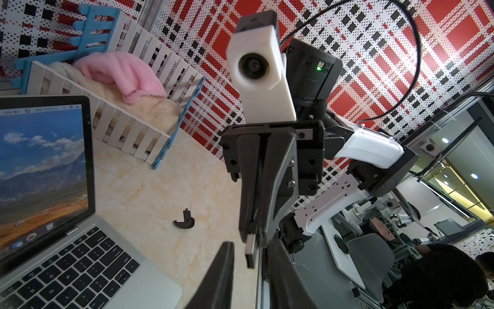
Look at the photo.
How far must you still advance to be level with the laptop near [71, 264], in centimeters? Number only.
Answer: 9.5
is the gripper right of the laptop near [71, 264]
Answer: Yes
